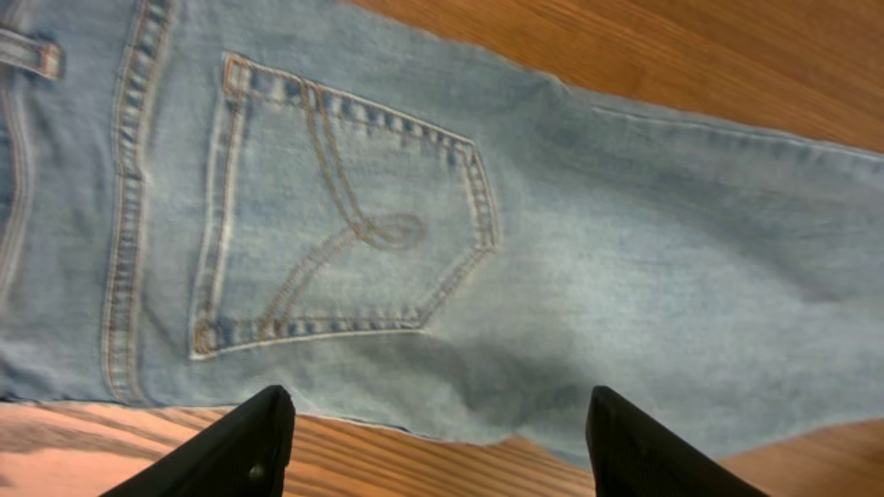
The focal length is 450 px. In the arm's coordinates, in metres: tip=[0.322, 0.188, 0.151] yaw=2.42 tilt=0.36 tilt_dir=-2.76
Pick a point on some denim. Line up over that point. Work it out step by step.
Denim: pixel (329, 211)
Where the gripper would land: (391, 270)
Gap right in the picture ≈ -0.033 m
Gap up in the picture ≈ 0.033 m
Picture right, in the arm's axes = (cos(yaw), sin(yaw)) = (cos(2.42), sin(2.42)) = (-0.751, 0.661)
Picture up, in the arm's axes = (-sin(yaw), cos(yaw)) = (-0.661, -0.751)
Move = gap right · picture right + gap up · picture up = -0.033 · (-0.751, 0.661) + 0.033 · (-0.661, -0.751) = (0.003, -0.047) m
Target = tip + move = (0.322, 0.188) + (0.003, -0.047) = (0.325, 0.141) m
Distance to move = √(0.003² + (-0.047)²) = 0.047 m
Lined up to begin with (within 0.02 m)? 0.047 ≥ 0.02, so no
